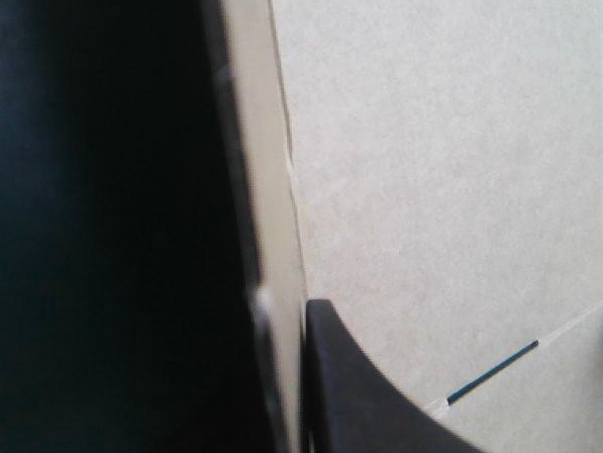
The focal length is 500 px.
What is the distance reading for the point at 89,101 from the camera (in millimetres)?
124

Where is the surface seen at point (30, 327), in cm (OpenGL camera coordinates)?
(-6.8, -2.5, -12.7)

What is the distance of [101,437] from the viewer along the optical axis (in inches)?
5.57

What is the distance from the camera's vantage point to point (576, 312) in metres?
0.26

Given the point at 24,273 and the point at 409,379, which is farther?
the point at 409,379

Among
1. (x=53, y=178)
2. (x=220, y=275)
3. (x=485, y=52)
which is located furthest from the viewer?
(x=485, y=52)

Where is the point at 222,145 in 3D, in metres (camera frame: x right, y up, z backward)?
(-0.023, 0.024, -0.144)

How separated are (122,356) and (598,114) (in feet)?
0.77

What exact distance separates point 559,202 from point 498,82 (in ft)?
0.23

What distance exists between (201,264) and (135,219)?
0.02 metres

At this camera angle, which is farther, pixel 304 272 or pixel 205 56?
pixel 304 272

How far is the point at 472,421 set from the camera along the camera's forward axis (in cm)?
22.4

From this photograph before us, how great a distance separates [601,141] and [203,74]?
20.5cm

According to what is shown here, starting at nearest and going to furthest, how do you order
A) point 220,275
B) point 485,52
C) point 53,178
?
point 53,178, point 220,275, point 485,52

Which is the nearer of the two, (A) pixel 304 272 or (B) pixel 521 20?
(A) pixel 304 272

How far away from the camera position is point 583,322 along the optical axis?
259mm

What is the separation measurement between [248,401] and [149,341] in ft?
0.25

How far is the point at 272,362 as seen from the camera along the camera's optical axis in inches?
3.51

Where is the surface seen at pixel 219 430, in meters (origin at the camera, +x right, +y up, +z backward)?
(-0.011, -0.028, -0.069)

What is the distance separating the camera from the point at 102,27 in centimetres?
12.3

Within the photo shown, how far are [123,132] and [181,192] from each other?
0.02 m

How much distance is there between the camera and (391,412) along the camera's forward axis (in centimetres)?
7.3

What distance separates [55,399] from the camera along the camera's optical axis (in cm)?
13.3
